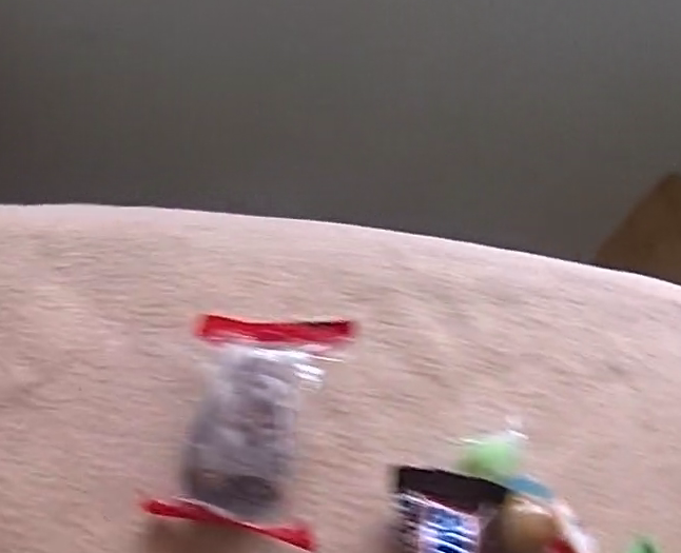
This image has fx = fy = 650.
Q: Guess how far point (377, 394) is from the lens. Report lengths in cm. Reply in plain English.
A: About 22.9 centimetres from the camera.
Q: Point (450, 177) is how far from the camera? Report lengths in cm. Reply in plain English.
A: Estimated at 86.2 centimetres.
Q: What's the range from the camera to point (343, 397)? Report lengths in cm. Reply in plain English.
A: It's 22.5 centimetres away.
Q: which one is more distant point (545, 103) or point (503, 362)
Reply in plain English.
A: That's point (545, 103).
Q: Work out how far point (591, 283) is from point (545, 103). Report lengths in cm. Reply in plain English.
A: About 52.8 centimetres apart.
Q: Find the distance between point (335, 314) and the camera. Report lengths in cm. Reply in plain English.
A: 24.5 centimetres.
Q: depth from camera for point (591, 283)
Report lengths in cm. Reply in plain English.
A: Maybe 29.4 centimetres.
Q: Can you estimate how far point (343, 397) is from point (377, 394)? Report lengths in cm. Reply in plain English.
A: 1.3 centimetres or so.
